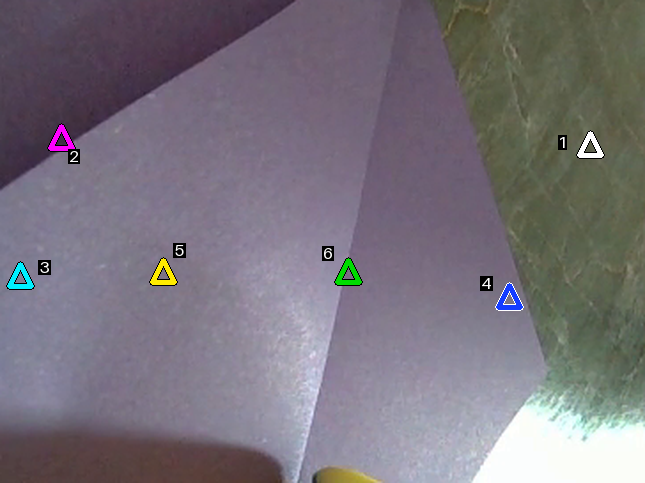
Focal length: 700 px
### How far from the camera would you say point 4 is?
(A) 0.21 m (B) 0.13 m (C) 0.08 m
(B) 0.13 m

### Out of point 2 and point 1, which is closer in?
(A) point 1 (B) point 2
(B) point 2

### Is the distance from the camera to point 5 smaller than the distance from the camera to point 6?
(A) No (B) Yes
(B) Yes

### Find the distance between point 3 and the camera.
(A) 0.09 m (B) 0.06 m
(B) 0.06 m

